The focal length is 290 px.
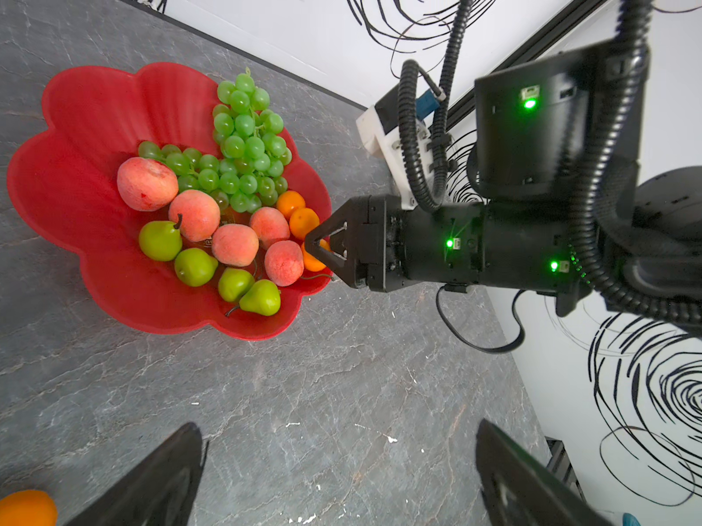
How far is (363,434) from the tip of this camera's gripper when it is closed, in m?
0.262

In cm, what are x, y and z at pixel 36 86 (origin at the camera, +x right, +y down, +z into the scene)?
(-26.4, -13.9, 23.7)

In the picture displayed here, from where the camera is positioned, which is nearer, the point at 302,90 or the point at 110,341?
the point at 110,341

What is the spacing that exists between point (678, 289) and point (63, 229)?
333 mm

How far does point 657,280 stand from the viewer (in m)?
0.137

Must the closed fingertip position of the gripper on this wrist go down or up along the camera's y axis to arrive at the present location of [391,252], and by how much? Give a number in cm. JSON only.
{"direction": "up", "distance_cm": 5.8}

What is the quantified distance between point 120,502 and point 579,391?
77.1 cm

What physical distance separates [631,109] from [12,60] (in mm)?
422

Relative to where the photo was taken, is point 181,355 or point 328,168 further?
point 328,168

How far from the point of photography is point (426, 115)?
0.230 metres

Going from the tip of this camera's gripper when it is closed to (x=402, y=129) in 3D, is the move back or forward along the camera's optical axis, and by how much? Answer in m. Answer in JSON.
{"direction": "forward", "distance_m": 0.078}

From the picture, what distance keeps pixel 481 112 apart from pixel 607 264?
0.095 metres

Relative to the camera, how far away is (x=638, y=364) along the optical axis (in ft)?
1.796

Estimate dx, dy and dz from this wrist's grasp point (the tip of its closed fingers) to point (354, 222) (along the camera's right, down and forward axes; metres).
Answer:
(0.006, -0.080, 0.131)

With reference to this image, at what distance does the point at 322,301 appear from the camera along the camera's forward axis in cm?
35.4

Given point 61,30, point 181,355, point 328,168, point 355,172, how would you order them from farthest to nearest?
point 355,172 → point 328,168 → point 61,30 → point 181,355

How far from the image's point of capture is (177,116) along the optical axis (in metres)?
0.283

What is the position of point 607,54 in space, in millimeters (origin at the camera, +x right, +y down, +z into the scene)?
(106, -81, 127)

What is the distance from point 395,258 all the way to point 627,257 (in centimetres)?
12.4

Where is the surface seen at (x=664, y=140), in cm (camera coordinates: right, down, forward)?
(52.9, -19.5, 52.3)

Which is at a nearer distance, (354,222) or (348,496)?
(354,222)

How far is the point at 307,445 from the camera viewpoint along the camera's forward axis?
0.916ft

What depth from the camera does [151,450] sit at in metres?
0.203

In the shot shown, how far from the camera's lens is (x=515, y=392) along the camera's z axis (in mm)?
586

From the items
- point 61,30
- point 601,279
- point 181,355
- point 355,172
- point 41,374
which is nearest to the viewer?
point 601,279

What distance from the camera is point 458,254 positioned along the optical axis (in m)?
0.202

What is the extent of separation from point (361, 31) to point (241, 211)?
396 mm
